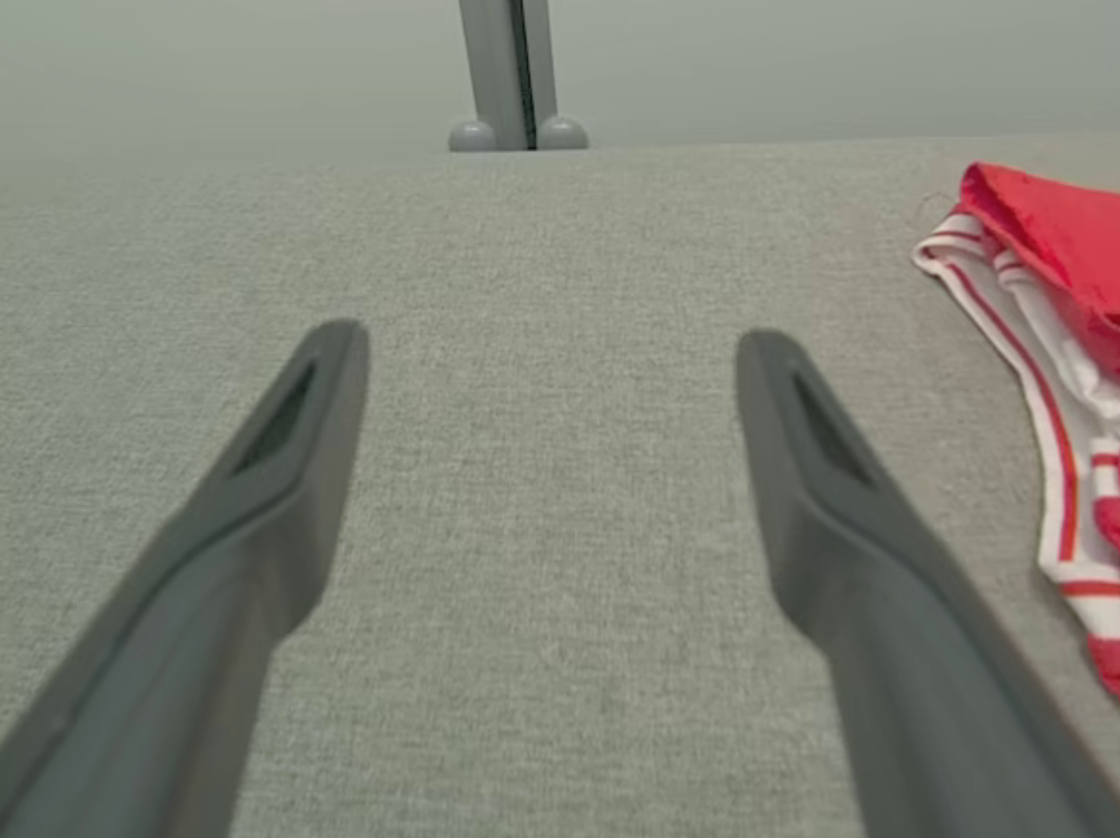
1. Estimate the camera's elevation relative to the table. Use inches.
7.6 inches
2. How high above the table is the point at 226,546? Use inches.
5.3 inches
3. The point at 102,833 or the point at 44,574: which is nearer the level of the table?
the point at 44,574
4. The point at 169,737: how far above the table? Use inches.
5.3 inches
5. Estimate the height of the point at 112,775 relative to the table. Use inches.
5.4 inches
